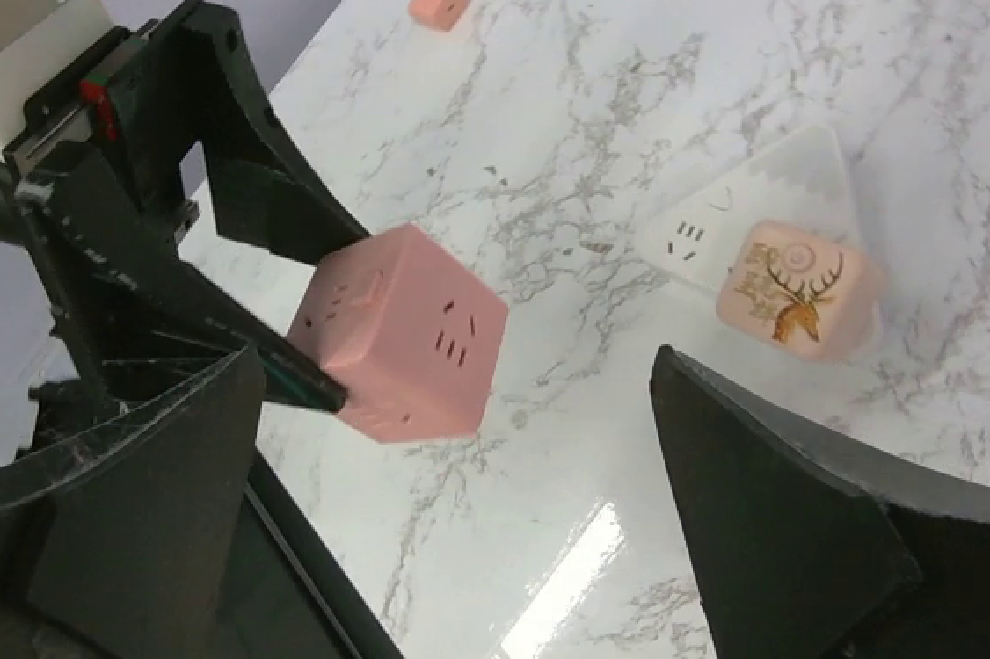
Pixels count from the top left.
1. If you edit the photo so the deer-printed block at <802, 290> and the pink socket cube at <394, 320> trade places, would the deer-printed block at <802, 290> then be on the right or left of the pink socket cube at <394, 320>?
Left
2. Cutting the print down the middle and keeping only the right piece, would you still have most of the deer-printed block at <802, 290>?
Yes
